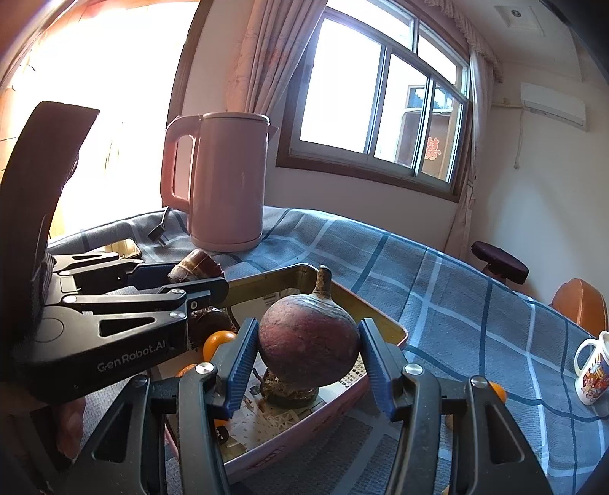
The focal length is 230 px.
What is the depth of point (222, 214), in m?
0.35
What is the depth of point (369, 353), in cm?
9.3
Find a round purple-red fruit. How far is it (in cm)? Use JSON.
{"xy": [308, 342], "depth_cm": 9.2}
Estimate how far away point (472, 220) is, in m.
1.97
